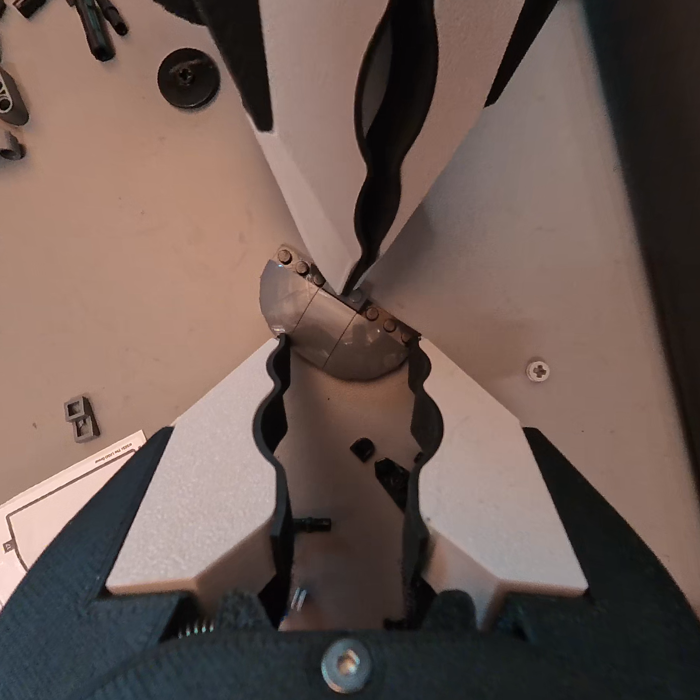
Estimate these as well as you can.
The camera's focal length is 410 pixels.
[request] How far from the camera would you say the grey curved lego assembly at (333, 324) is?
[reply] It's roughly 15.2 cm from the lens.
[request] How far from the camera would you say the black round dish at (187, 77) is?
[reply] It's roughly 17.1 cm from the lens.
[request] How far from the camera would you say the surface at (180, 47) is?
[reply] It's roughly 17.5 cm from the lens.
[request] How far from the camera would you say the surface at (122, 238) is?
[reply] It's roughly 16.7 cm from the lens.
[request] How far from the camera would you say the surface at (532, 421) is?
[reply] It's roughly 15.3 cm from the lens.
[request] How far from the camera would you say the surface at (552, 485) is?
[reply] It's roughly 7.6 cm from the lens.
